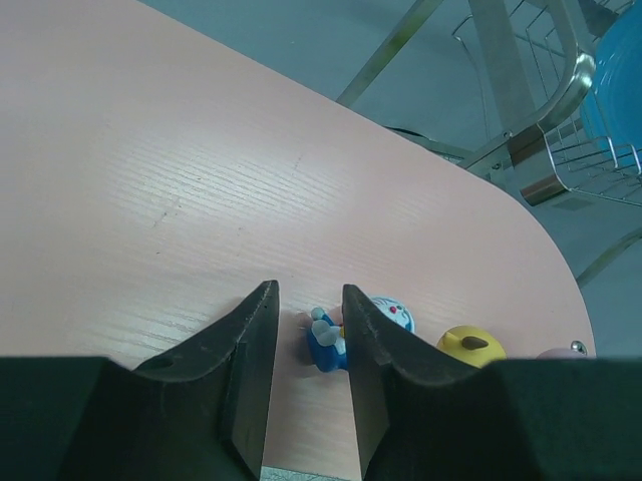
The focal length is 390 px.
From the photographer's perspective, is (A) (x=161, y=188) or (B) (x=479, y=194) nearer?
(A) (x=161, y=188)

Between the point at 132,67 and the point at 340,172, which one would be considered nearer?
the point at 132,67

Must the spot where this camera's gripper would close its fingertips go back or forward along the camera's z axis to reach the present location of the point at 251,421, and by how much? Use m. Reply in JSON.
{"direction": "back", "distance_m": 0.066}

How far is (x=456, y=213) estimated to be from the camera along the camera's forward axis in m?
0.228

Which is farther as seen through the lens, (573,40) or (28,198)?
(573,40)

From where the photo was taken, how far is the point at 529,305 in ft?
0.757

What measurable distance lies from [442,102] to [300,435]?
700 millimetres

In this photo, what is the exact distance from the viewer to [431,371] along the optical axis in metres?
0.070

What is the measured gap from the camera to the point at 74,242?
140 mm

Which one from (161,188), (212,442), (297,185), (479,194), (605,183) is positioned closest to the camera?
(212,442)

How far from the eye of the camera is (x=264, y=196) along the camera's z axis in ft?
0.584

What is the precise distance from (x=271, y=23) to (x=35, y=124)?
431mm

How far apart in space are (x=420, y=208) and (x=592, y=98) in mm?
338

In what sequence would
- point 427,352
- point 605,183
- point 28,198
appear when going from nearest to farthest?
point 427,352, point 28,198, point 605,183

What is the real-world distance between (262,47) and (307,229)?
0.448 m

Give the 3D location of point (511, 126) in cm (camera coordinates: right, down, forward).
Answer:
(14.5, -8.6, 28.7)

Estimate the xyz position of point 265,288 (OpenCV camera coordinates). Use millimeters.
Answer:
(-16, 15, 135)

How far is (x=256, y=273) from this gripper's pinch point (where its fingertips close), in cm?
2.8

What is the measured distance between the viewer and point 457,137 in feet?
2.703

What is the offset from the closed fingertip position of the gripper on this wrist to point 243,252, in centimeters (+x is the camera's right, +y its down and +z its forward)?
(-2.8, -1.5, 1.6)

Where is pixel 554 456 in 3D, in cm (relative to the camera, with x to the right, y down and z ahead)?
(1.8, 1.6, 2.9)

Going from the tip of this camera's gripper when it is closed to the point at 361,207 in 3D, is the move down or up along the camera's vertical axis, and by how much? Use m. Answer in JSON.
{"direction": "up", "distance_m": 0.036}

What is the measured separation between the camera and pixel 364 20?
20.65 inches

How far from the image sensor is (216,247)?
0.529 ft

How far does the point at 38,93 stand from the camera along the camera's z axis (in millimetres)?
150

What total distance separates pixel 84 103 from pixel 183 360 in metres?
0.131

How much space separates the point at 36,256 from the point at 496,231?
0.231m
